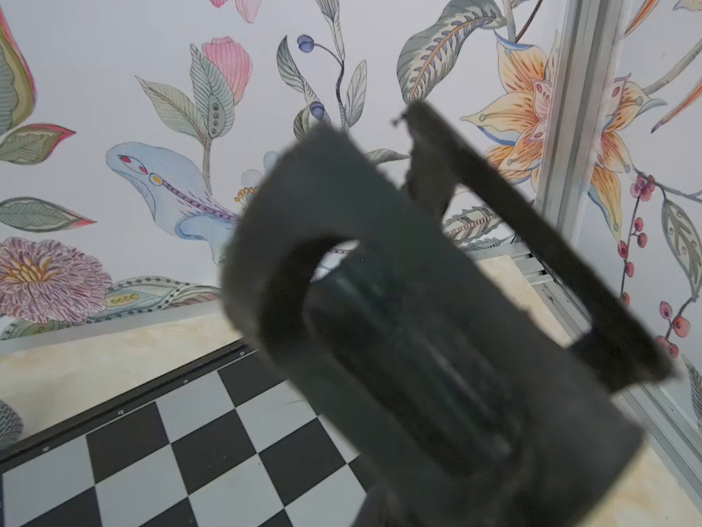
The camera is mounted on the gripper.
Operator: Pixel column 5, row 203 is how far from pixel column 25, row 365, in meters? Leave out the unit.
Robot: 0.118
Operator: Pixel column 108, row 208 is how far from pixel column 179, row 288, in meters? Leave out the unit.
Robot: 0.089
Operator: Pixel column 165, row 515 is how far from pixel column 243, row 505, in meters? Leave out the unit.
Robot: 0.038
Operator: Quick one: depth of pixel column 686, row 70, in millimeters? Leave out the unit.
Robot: 303
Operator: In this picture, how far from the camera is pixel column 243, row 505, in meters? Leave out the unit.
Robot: 0.254
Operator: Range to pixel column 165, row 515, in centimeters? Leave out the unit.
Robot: 25.7
